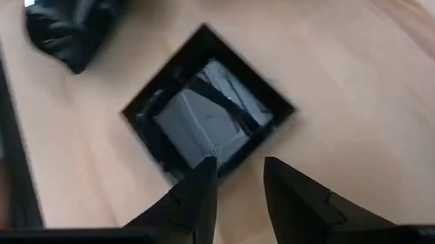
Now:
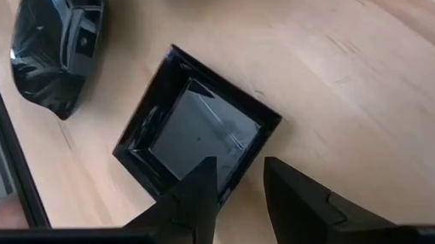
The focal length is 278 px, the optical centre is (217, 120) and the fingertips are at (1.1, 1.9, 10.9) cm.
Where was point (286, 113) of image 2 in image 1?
[298, 105]
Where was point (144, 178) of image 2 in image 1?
[148, 142]
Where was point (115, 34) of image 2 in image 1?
[137, 5]
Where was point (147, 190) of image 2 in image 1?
[146, 155]
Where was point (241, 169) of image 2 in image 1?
[244, 152]
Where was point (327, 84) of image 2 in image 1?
[338, 83]
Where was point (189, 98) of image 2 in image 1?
[205, 77]
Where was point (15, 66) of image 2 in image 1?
[31, 15]
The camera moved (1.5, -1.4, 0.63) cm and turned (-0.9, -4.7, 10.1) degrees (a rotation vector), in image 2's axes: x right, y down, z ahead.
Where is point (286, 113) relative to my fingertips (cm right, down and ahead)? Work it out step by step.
In image 1: (298, 105)
Lens distortion: small
With the camera's turn undone = (298, 105) rotated by (0.9, 4.7, -10.1) degrees = (319, 84)
Shift in x = 319 - 286 = 33 px
Pixels from centre = 319 - 217 = 102 px
Depth = (focal length × move right - pixels from centre × move ahead) / shift = (278 × 1.5 - 102 × 0.63) / 33 = (417 - 64.26) / 33 = 352.74 / 33 = 10.7 cm
Right of the camera = (x - centre x) × depth / focal length = (286 - 217) × 10.7 / 278 = 2.7 cm
Down from the camera = (y - centre y) × depth / focal length = (113 - 120) × 10.7 / 278 = -0.3 cm
From the fingertips = (right, down, depth) - fingertips = (2.7, -0.3, 10.7) - (1.1, 1.9, 10.9) = (1.6, -2.2, -0.2) cm
Would the fingertips close on that exact spot? no
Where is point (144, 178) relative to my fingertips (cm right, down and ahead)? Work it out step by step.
In image 1: (148, 142)
Lens distortion: small
With the camera's turn undone = (148, 142) rotated by (0.9, 4.7, -10.1) degrees = (176, 147)
Shift in x = 176 - 144 = 32 px
Pixels from centre = 176 - 217 = -41 px
Depth = (focal length × move right - pixels from centre × move ahead) / shift = (278 × 1.5 - (-41) × 0.63) / 32 = (417 - (-25.83)) / 32 = 442.83 / 32 = 13.8 cm
Right of the camera = (x - centre x) × depth / focal length = (144 - 217) × 13.8 / 278 = -3.6 cm
Down from the camera = (y - centre y) × depth / focal length = (178 - 120) × 13.8 / 278 = 2.9 cm
From the fingertips = (right, down, depth) - fingertips = (-3.6, 2.9, 13.8) - (1.1, 1.9, 10.9) = (-4.7, 1.0, 2.9) cm
Would the fingertips close on that exact spot? no
